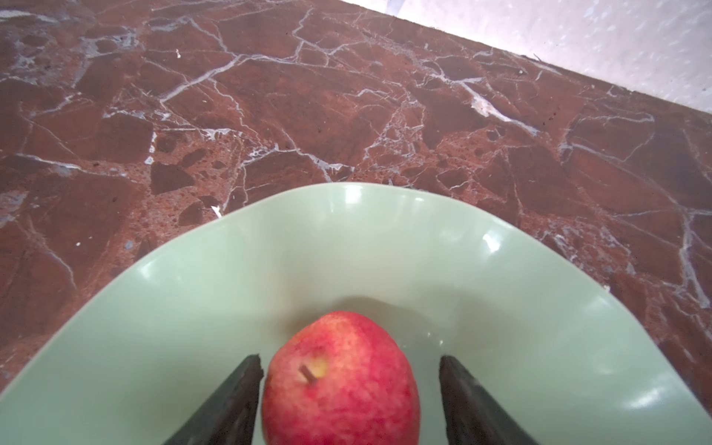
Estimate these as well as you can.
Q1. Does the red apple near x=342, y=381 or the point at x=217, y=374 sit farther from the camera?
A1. That would be the point at x=217, y=374.

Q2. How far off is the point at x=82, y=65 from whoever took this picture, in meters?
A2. Looks like 0.204m.

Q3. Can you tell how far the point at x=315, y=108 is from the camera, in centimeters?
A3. Approximately 21.1cm.

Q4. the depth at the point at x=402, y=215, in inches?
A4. Estimated at 4.2in.

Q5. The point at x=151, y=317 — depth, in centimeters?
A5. Approximately 8.6cm.

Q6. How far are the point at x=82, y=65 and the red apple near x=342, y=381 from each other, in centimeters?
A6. approx 29.9cm

